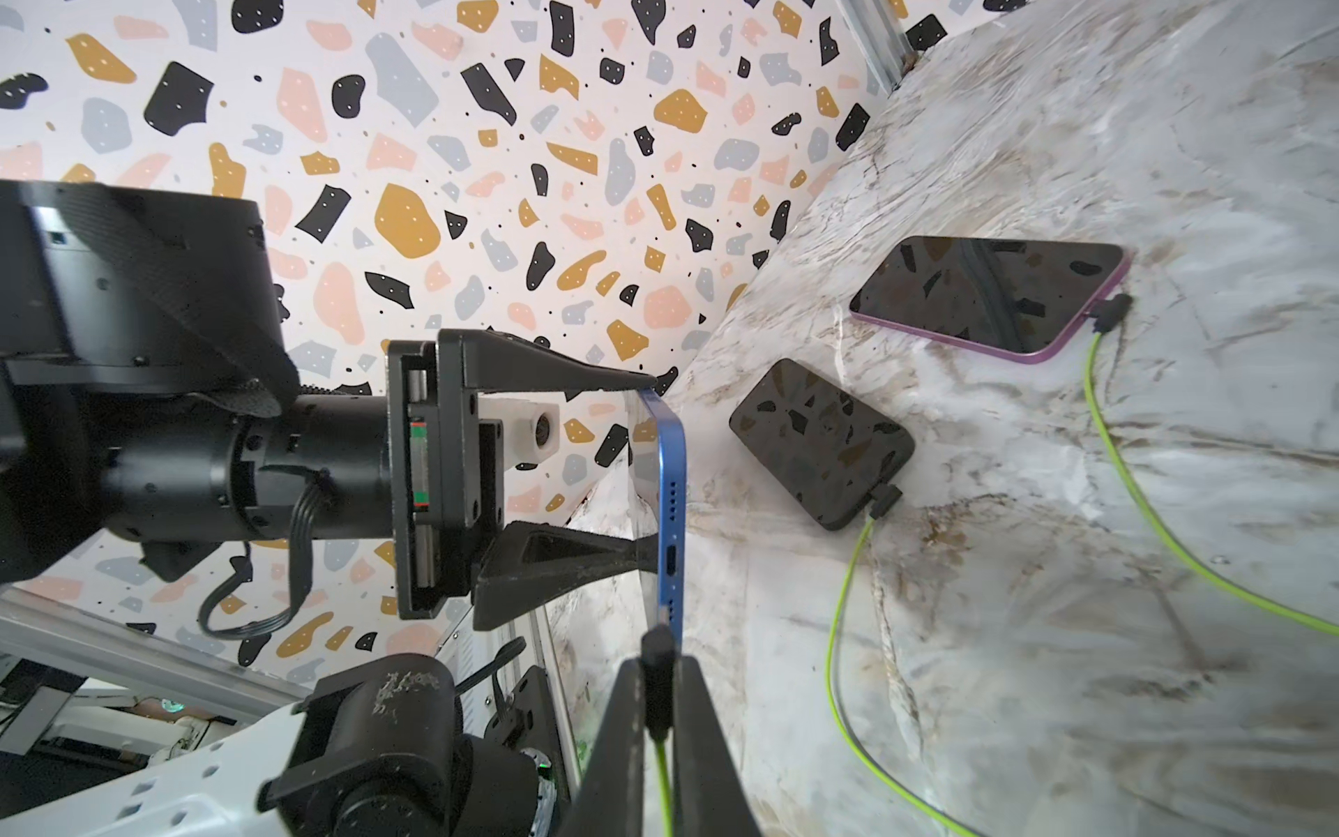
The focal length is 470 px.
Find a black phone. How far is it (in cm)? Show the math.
Pixel: (830, 446)
Endpoints: (778, 480), (854, 398)
Apparent size = sqrt((854 - 778)**2 + (480 - 398)**2) = 112 px
Real size ~ 7.1 cm
Distance from the camera = focal length * real size / apparent size = 470 * 7.1 / 112 = 29.8 cm
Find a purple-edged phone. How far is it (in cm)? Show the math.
Pixel: (1001, 298)
Endpoints: (855, 294), (1092, 304)
Apparent size = sqrt((1092 - 855)**2 + (304 - 294)**2) = 237 px
Real size ~ 14.4 cm
Distance from the camera = focal length * real size / apparent size = 470 * 14.4 / 237 = 28.6 cm
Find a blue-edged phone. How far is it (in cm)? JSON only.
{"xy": [662, 440], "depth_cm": 12.6}
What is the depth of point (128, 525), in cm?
17.1
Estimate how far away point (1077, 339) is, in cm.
23.4
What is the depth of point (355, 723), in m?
0.24
